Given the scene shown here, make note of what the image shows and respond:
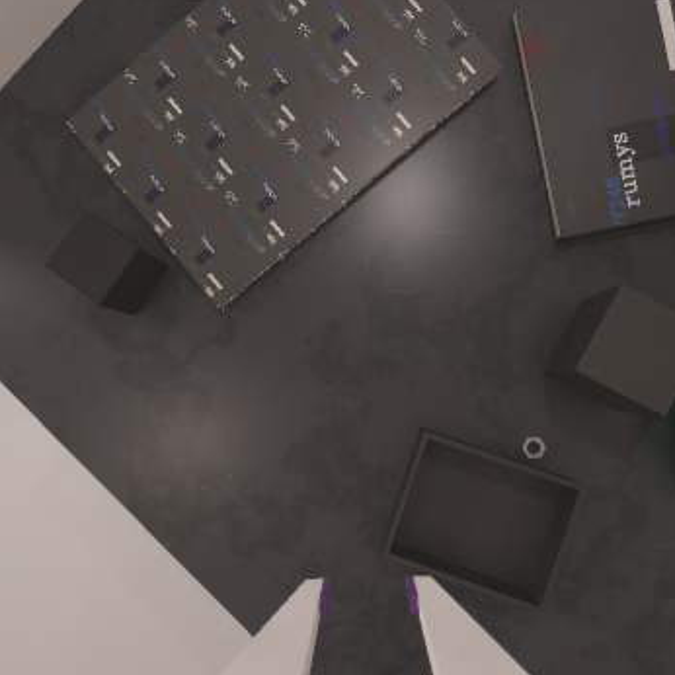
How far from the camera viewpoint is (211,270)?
12.30 inches

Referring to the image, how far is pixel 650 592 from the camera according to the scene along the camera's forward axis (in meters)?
0.274

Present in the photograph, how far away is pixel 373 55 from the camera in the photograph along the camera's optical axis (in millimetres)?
317

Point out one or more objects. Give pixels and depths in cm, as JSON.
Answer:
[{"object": "nut", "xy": [539, 447], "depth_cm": 28.6}, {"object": "book", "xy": [283, 96], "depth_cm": 32.0}]

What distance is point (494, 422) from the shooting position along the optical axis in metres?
0.295

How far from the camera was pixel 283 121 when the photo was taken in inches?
12.51

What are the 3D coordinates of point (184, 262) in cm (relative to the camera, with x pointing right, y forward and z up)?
(-9.9, 31.5, 4.7)

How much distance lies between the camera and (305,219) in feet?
1.017

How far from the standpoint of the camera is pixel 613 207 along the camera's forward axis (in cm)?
29.0

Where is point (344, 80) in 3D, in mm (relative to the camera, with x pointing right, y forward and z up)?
(6, 317, 163)

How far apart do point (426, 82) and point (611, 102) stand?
115mm

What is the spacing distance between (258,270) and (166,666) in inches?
47.57

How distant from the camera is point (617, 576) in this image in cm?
27.7
